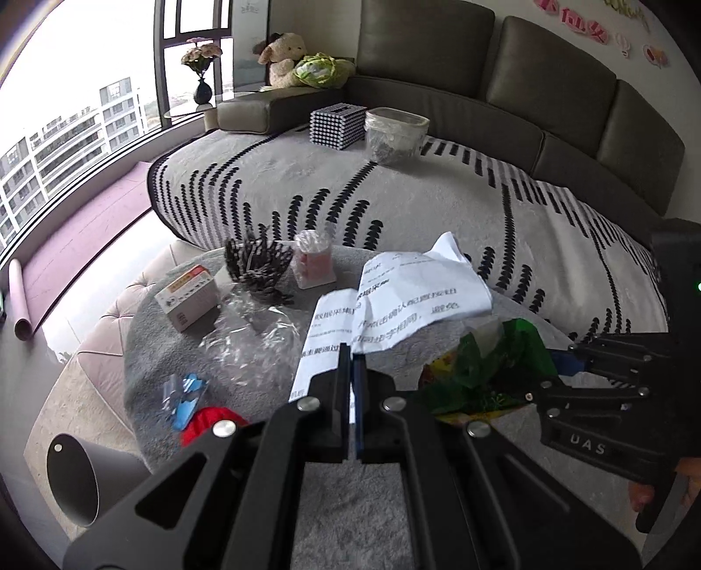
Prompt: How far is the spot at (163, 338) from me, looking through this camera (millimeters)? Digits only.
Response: 320

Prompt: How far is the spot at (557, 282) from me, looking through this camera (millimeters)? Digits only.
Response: 472

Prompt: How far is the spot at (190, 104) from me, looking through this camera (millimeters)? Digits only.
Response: 987

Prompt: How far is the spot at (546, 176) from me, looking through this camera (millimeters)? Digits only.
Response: 883

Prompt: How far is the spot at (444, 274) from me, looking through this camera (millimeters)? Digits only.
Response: 125

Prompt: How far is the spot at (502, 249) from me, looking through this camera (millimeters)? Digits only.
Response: 505

